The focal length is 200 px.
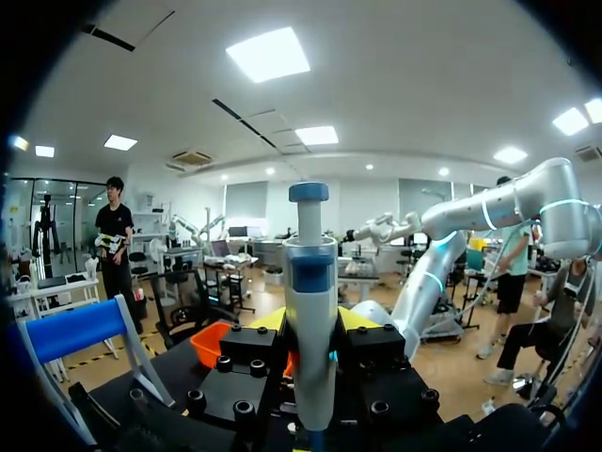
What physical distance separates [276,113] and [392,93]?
1.472m

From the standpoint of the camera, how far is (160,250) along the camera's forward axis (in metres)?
2.335

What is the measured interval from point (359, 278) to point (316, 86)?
77.39 inches

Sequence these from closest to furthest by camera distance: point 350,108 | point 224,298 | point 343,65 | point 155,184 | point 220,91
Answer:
point 343,65, point 220,91, point 350,108, point 224,298, point 155,184

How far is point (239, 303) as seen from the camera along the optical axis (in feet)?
8.623

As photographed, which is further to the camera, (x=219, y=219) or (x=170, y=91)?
(x=219, y=219)

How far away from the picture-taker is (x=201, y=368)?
0.424 meters

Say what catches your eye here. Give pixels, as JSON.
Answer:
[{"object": "pipette", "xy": [310, 311]}]

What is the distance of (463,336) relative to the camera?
153.7cm

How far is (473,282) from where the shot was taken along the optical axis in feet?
10.532

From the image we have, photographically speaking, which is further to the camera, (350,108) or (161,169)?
(161,169)

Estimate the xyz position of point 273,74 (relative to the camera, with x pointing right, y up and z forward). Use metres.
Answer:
(-0.349, 1.504, 1.394)

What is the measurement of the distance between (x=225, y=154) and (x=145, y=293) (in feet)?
10.082

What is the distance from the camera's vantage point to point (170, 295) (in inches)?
42.81

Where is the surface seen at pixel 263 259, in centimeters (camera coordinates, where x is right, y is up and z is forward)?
(-129.0, -65.0, 539.7)

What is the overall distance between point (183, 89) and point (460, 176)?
5.683 meters

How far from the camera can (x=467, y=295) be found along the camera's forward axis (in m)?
1.685

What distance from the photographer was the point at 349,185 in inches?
197.21
